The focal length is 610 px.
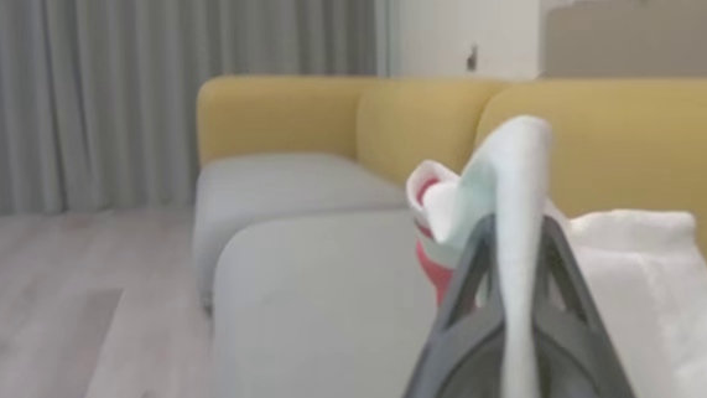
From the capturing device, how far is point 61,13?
319.8 centimetres

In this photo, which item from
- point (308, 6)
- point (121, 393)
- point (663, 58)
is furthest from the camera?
point (308, 6)

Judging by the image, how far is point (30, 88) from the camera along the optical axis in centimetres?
322.6

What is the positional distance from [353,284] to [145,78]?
2.701m

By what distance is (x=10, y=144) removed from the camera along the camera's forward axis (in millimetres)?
3237

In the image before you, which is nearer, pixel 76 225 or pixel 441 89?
pixel 441 89

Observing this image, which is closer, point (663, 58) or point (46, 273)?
point (663, 58)

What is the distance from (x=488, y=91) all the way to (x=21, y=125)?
8.193ft

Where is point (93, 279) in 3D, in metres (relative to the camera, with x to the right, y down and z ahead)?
(-0.812, 0.258, 2.213)

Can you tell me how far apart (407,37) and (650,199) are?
2.238m

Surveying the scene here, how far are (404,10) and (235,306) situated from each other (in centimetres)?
230.2

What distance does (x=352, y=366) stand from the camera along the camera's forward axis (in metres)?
0.672

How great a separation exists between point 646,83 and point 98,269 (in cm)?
195.5

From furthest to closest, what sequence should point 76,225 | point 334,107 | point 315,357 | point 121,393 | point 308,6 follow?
point 308,6
point 76,225
point 334,107
point 121,393
point 315,357

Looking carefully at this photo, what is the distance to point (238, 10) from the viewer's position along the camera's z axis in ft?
11.011

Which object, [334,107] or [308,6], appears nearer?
[334,107]

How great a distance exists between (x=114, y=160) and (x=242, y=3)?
101.2 centimetres

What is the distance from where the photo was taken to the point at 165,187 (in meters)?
3.423

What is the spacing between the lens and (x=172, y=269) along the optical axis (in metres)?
2.293

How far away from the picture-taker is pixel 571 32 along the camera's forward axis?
5.143 ft

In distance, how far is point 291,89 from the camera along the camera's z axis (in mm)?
2641

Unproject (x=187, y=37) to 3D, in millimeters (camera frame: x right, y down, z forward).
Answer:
(-808, -817, 3332)

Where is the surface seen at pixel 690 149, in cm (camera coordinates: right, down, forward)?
(46.3, -6.9, 76.2)
